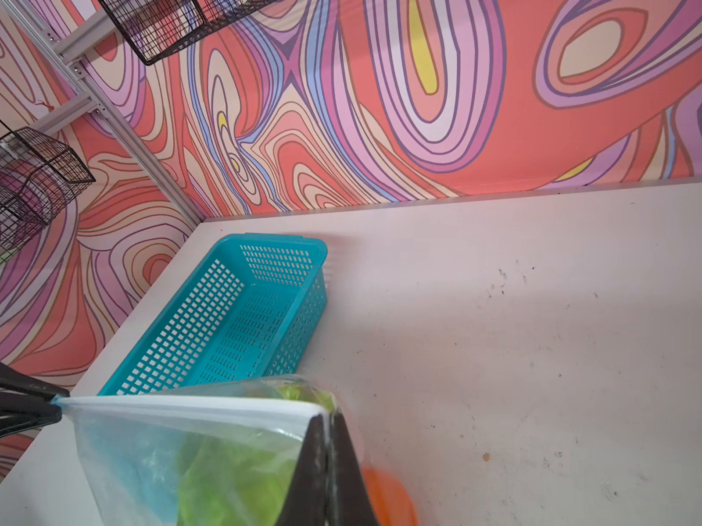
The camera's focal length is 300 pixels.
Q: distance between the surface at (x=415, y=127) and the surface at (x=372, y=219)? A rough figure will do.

About 18 centimetres

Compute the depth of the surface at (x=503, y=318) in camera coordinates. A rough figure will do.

About 40 centimetres

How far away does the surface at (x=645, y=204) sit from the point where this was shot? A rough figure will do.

About 44 centimetres

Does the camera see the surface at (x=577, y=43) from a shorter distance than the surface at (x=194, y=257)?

Yes

